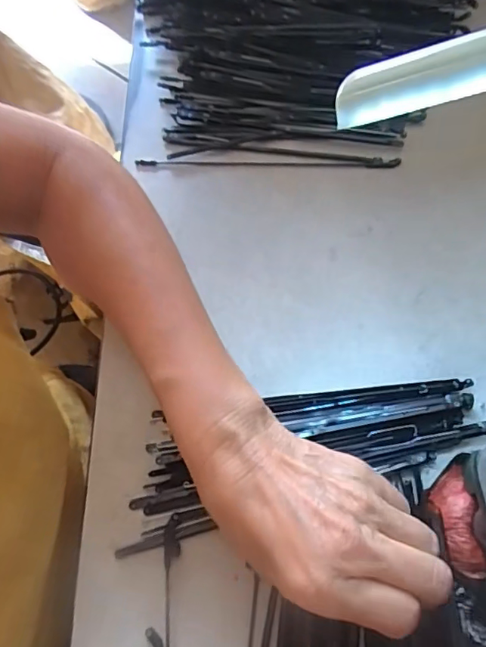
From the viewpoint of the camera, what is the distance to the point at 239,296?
14.36 inches

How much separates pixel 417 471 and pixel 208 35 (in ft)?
1.277

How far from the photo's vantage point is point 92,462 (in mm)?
303

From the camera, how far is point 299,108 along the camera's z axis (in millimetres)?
427

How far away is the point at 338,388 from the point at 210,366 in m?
0.096

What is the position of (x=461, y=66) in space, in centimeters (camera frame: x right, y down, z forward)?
(6.6, -7.7, 15.4)

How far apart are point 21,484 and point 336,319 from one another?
0.216 meters

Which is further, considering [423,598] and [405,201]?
[405,201]

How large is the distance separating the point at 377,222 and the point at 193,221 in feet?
0.457

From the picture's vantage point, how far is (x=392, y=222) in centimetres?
38.8

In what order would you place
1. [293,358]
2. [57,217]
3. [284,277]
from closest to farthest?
1. [57,217]
2. [293,358]
3. [284,277]

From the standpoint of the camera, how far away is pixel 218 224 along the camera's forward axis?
0.391m

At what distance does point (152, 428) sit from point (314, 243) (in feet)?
0.580

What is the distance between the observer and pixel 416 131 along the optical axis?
1.382ft

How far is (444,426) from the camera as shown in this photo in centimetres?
30.1

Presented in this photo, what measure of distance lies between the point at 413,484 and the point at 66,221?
0.249 m

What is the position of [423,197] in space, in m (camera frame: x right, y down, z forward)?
(0.140, -0.097, 0.396)

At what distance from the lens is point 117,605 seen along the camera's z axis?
10.70 inches

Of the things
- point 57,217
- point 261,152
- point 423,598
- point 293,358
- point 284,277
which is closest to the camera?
point 423,598

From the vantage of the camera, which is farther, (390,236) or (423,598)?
(390,236)

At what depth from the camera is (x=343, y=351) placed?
338mm

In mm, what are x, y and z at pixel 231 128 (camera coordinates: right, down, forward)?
(-9, -161, 422)

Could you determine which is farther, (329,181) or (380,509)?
(329,181)
